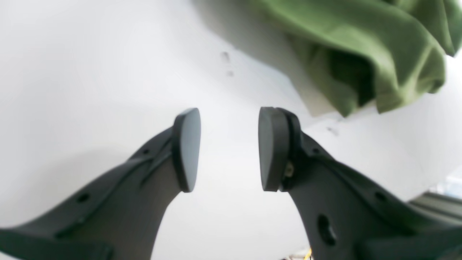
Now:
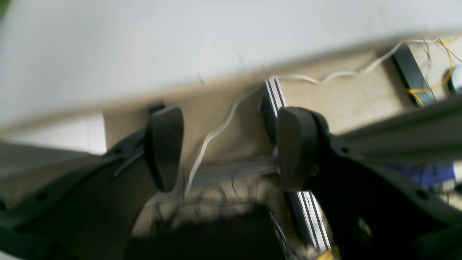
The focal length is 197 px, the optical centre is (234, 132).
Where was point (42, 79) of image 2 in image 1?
out of view
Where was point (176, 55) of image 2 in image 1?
[281, 240]
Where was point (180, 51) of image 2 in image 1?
[284, 236]
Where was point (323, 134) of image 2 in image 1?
on the gripper
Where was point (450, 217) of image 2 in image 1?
on the gripper
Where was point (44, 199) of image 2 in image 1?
on the gripper
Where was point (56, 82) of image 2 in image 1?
out of view
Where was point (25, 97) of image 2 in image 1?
out of view
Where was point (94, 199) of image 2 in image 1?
on the gripper
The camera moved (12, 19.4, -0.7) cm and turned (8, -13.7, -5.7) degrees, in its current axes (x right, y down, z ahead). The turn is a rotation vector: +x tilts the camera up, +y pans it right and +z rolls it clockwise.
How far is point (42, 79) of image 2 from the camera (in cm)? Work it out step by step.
Same point in image 1: out of view, so can't triangulate
Depth by eye ≈ 16.4 cm
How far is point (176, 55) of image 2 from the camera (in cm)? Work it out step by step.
Same point in image 1: (281, 240)
Lens distortion: small
Corrected for the turn = (281, 240) rotated by (-8, 13.7, 5.7) degrees = (328, 299)
Parallax in y = 299 - 55 = 244 px
Pixels from centre = 299 - 132 = 167 px
Depth = (focal length × move down - pixels from centre × move ahead) / parallax = (197 × 19.4 - 167 × (-0.7)) / 244 = (3821.8 - (-116.9)) / 244 = 3938.7 / 244 = 16.1 cm
